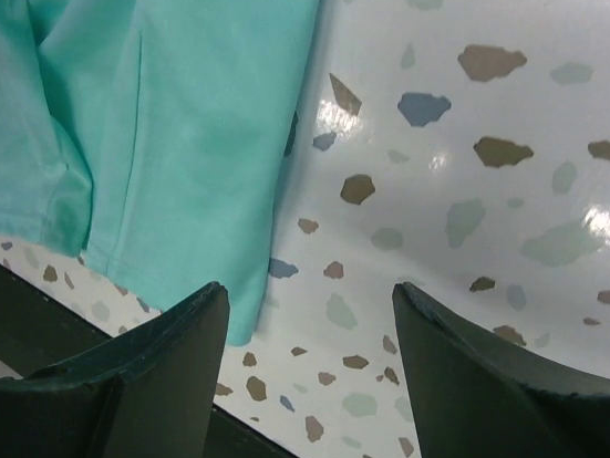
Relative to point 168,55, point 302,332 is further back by 0.037 meters.
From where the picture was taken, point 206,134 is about 0.196 meters away.
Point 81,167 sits 0.251 meters from the camera.
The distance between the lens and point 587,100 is 0.136 meters.
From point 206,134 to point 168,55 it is 0.036 meters.
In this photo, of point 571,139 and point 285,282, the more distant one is point 285,282.
